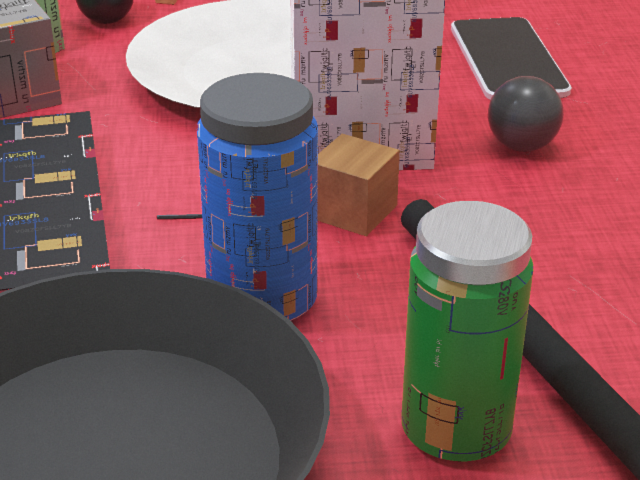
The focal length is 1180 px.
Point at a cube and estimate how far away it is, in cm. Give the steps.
Pixel: (357, 183)
Edge pixels: (355, 232), (359, 138)
Size in pixels = √((359 - 355)² + (232 - 138)²) = 94 px
True size ≈ 6.8 cm
Depth = focal length · true size / size in pixels = 1180 · 6.8 / 94 = 85.4 cm
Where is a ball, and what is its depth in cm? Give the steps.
Pixel: (525, 113)
Edge pixels: (488, 114), (563, 114)
Size in pixels = 563 - 488 = 75 px
True size ≈ 5.6 cm
Depth = focal length · true size / size in pixels = 1180 · 5.6 / 75 = 88.1 cm
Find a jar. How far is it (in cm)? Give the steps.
Pixel: (260, 188)
Edge pixels: (257, 73), (257, 297)
Size in pixels = 297 - 73 = 224 px
True size ≈ 13.5 cm
Depth = focal length · true size / size in pixels = 1180 · 13.5 / 224 = 71.1 cm
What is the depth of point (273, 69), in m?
1.030
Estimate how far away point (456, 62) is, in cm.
105.2
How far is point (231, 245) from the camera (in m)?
0.701
